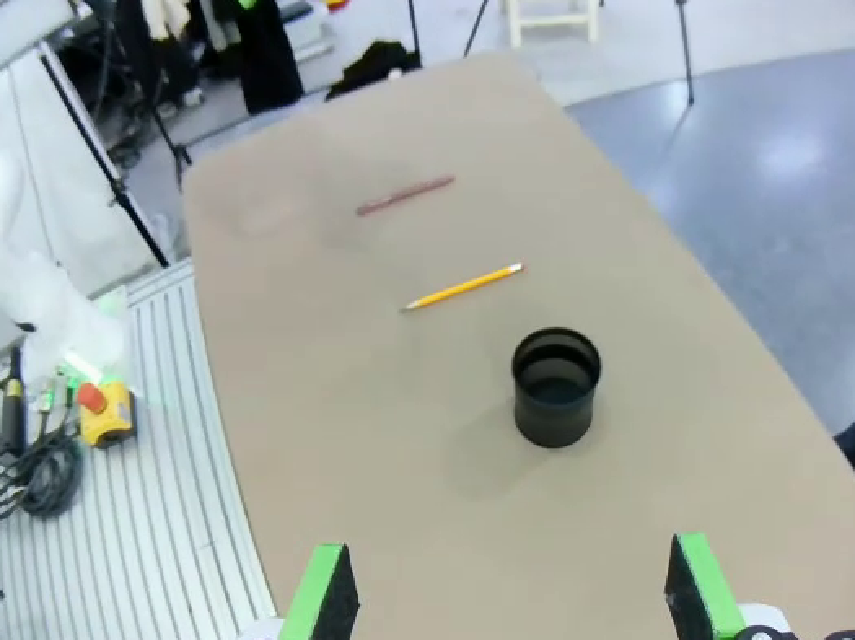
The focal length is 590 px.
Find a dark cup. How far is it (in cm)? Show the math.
Position in the image: (557, 367)
Edge pixels: (556, 328), (556, 447)
Size in the image = 447 - 328 = 119 px
Actual size ≈ 11.9 cm
Depth = focal length × actual size / size in the image = 590 × 11.9 / 119 = 59.0 cm
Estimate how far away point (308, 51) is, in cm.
256.0
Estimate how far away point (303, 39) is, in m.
2.615
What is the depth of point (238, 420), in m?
0.634
